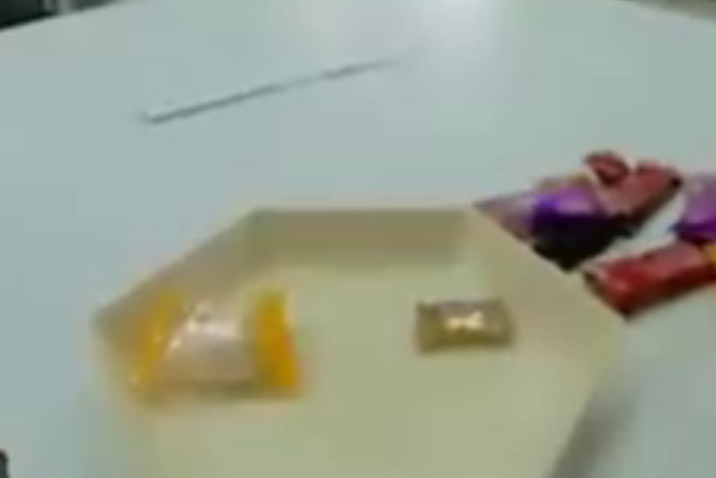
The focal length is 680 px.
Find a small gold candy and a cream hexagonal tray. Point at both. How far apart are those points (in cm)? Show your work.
Small gold candy: at (459, 326), depth: about 29.8 cm
Cream hexagonal tray: at (354, 441), depth: about 24.6 cm
Difference in the image plane: about 5.6 cm
Depth difference = 29.8 - 24.6 = 5.2 cm
Total distance = sqrt(difference in the image plane^2 + depth difference^2) = sqrt(5.6^2 + 5.2^2) = 7.6 cm
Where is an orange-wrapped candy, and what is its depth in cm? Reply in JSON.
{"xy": [205, 342], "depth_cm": 26.7}
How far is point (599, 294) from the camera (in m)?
0.326
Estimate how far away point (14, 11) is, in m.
2.915
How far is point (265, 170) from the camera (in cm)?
47.5
